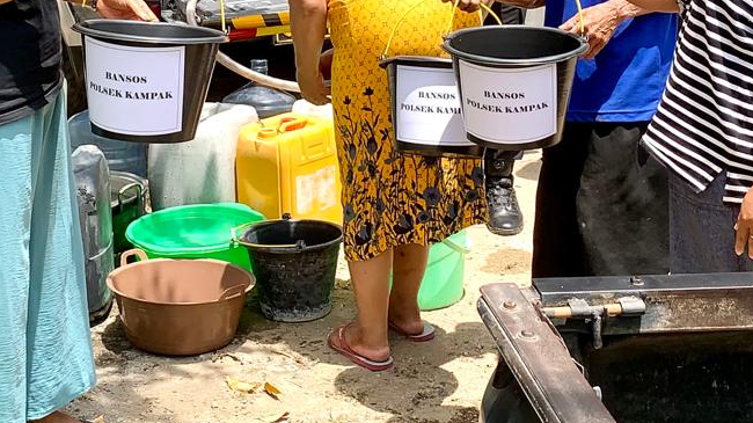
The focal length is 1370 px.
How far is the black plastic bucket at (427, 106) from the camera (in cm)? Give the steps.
Opposite edges: (431, 57), (431, 156)
Real size ~ 26.7 cm
Size in the image = 156 - 57 = 99 px
Distance = focal length * real size / size in the image = 1370 * 26.7 / 99 = 369.5 cm
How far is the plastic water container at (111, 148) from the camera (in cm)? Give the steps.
Opposite edges: (68, 123), (147, 168)
Real size ~ 35.3 cm
Size in the image = sqrt((147 - 68)**2 + (168 - 123)**2) = 91 px
Distance = focal length * real size / size in the image = 1370 * 35.3 / 91 = 531.4 cm
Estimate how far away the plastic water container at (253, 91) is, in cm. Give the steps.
Opposite edges: (253, 66), (295, 101)
Real size ~ 22.3 cm
Size in the image = sqrt((295 - 253)**2 + (101 - 66)**2) = 55 px
Distance = focal length * real size / size in the image = 1370 * 22.3 / 55 = 555.5 cm
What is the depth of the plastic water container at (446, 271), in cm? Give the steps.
Opposite edges: (446, 238), (440, 309)
Real size ~ 24.6 cm
Size in the image = sqrt((446 - 440)**2 + (309 - 238)**2) = 71 px
Distance = focal length * real size / size in the image = 1370 * 24.6 / 71 = 474.7 cm
